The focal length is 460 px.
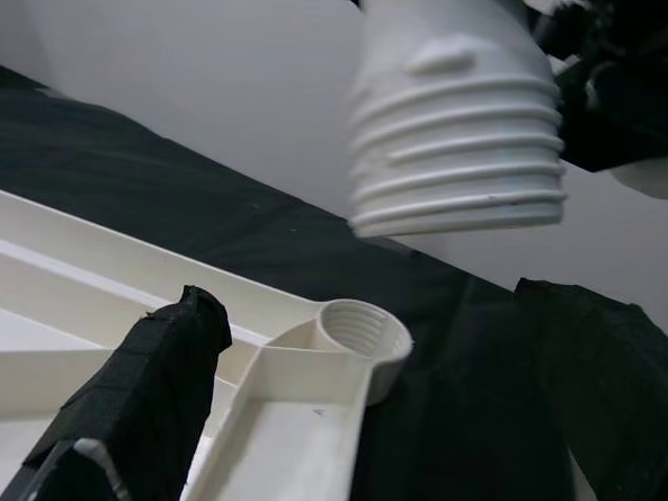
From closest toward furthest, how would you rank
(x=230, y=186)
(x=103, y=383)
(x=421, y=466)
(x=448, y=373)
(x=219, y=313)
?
(x=103, y=383) < (x=219, y=313) < (x=421, y=466) < (x=448, y=373) < (x=230, y=186)

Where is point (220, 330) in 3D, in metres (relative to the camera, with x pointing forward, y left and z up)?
(0.100, 0.025, -0.018)

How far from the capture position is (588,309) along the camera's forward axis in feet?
0.26

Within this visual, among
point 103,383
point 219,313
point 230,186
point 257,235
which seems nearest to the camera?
point 103,383

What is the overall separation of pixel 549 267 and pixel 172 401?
18.71 inches

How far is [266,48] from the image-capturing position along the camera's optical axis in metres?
0.53

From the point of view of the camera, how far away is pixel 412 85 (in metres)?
0.11

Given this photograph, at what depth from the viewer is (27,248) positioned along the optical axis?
0.918 feet

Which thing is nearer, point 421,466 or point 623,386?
point 623,386

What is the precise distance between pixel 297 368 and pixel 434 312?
184 millimetres

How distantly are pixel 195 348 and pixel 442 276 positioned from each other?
412 mm

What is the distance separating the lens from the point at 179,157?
1.973ft

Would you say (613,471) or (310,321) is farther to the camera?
(310,321)

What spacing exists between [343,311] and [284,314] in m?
0.04

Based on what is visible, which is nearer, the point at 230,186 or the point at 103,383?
the point at 103,383

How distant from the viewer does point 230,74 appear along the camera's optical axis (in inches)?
21.74

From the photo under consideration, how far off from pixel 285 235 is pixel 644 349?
0.41 meters

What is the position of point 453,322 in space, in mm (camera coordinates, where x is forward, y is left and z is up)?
(378, -99, -60)

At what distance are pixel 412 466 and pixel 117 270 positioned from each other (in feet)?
0.66

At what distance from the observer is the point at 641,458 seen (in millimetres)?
63

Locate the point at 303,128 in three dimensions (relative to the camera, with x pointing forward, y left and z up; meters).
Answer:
(0.538, 0.036, 0.143)

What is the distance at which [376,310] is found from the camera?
0.30 meters

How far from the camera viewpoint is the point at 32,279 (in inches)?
10.03
